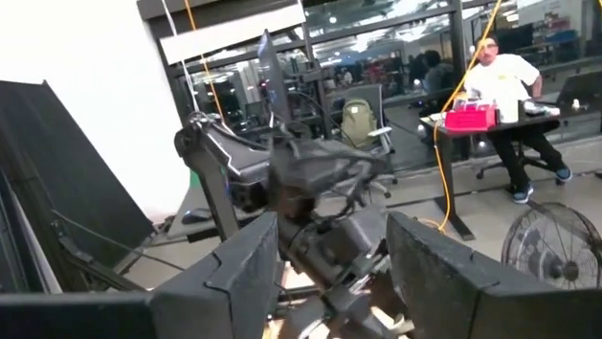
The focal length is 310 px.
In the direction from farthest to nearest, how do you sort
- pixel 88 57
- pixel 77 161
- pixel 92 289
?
pixel 88 57
pixel 77 161
pixel 92 289

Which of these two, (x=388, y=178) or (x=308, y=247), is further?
(x=388, y=178)

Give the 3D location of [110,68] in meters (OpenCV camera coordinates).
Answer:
(-2.005, -1.064, 3.263)

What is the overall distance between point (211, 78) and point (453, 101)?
265.3 centimetres

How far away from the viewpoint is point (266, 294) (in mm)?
89

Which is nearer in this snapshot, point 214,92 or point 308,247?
point 308,247

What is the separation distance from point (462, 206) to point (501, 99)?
1.134 m

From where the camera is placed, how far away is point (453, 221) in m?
2.569

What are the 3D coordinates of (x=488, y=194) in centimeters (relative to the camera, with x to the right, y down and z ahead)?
(181.3, 24.5, 291.7)

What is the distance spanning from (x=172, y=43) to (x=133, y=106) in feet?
2.927

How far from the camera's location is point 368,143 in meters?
3.351

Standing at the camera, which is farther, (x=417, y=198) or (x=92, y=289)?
(x=417, y=198)

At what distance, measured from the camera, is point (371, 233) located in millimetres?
282

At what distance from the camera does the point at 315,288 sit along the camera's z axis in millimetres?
692

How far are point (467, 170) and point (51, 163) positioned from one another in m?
4.157

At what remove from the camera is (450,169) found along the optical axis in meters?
2.452

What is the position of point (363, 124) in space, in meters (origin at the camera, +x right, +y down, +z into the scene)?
(0.670, -0.487, 3.297)

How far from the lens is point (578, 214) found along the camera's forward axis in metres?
1.390

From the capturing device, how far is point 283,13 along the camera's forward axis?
362.2 cm

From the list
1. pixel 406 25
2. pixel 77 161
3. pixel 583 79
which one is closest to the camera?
pixel 583 79

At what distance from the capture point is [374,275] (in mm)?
317

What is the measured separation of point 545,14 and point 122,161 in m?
4.909

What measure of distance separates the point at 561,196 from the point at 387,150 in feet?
5.190
